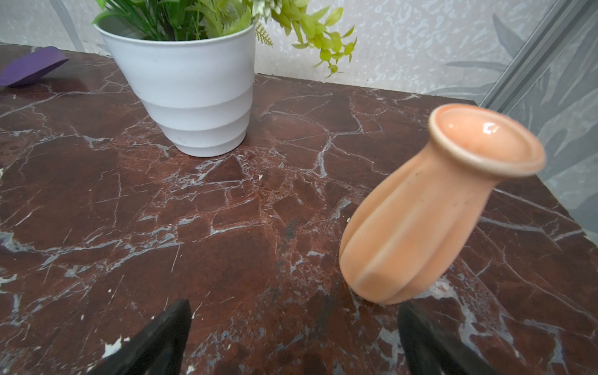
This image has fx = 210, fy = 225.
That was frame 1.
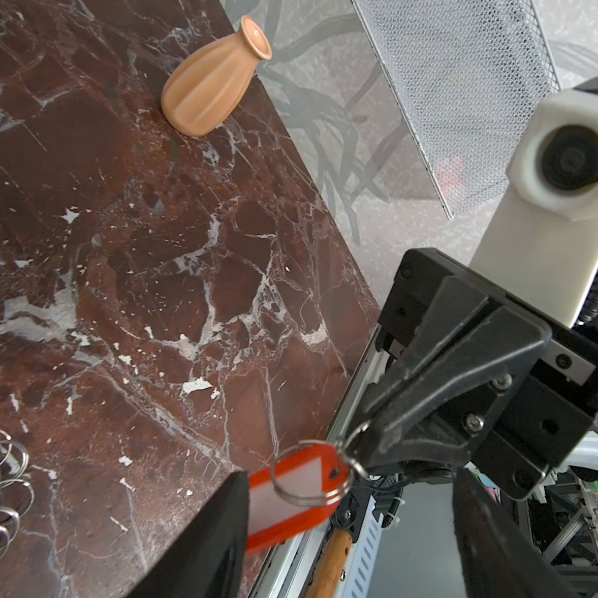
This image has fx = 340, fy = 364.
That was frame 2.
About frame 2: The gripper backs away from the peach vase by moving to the right.
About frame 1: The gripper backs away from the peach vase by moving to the left.
